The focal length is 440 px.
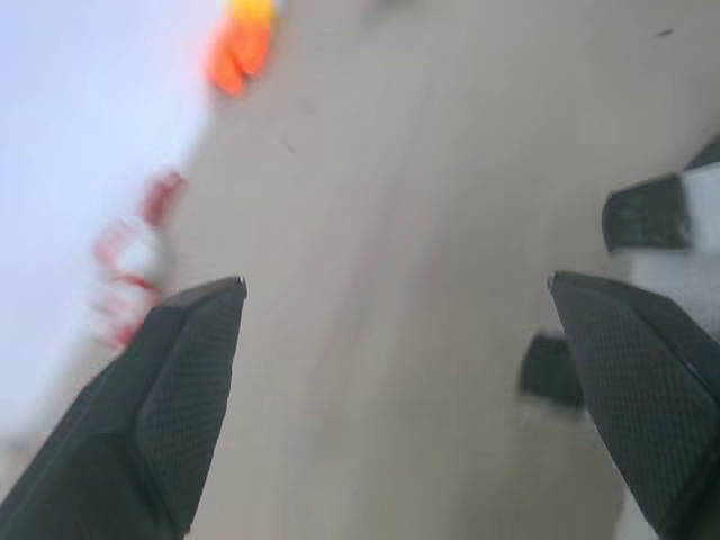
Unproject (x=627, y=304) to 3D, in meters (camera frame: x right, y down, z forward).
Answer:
(0.045, 0.006, 0.074)

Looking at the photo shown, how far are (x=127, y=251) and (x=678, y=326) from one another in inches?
21.52

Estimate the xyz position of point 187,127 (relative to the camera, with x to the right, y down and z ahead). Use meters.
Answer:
(-0.229, -0.186, 0.576)

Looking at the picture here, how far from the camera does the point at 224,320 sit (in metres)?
0.088

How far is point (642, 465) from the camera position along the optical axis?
0.233ft

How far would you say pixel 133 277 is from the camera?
508mm

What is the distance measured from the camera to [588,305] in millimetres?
85

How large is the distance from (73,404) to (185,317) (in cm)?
1.9

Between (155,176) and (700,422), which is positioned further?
(155,176)

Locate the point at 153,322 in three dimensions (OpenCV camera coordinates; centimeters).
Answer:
(-3.4, 0.9, 7.2)

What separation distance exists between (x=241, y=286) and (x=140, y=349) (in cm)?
3.4

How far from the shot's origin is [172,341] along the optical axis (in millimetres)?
67

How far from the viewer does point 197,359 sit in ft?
0.240

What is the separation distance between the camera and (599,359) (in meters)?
0.082

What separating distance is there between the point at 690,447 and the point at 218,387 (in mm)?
76

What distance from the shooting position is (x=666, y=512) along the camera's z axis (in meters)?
0.066

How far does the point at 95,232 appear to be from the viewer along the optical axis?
492 mm

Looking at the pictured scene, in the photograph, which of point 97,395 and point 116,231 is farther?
point 116,231

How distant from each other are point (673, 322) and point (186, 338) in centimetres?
7.7
